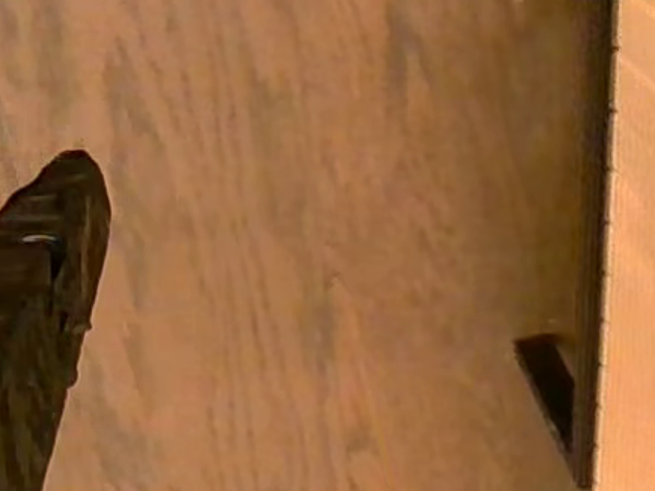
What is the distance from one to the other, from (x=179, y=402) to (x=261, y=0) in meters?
0.21

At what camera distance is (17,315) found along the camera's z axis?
0.10m

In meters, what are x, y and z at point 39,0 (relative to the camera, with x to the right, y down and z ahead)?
(-0.112, -0.095, 0.387)

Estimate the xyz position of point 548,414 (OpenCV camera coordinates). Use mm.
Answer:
(106, 81, 456)

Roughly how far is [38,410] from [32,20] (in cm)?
31.5

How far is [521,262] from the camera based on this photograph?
481 mm

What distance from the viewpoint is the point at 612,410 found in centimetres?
36.1

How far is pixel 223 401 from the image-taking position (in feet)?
1.64

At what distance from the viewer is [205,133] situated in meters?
0.42

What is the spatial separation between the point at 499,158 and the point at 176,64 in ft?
0.50

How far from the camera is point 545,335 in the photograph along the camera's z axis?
504 millimetres

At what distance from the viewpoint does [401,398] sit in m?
0.51

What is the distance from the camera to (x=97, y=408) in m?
0.49

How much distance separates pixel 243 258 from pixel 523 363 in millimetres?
155

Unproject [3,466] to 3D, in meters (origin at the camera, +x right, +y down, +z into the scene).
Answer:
(-0.031, 0.021, 0.096)

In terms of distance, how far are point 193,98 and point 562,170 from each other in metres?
0.18

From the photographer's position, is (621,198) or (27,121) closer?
(621,198)

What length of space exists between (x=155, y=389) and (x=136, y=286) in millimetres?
61

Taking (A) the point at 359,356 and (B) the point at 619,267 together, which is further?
(A) the point at 359,356

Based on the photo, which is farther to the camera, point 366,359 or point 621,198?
point 366,359

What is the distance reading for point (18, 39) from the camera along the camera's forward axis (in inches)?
15.49
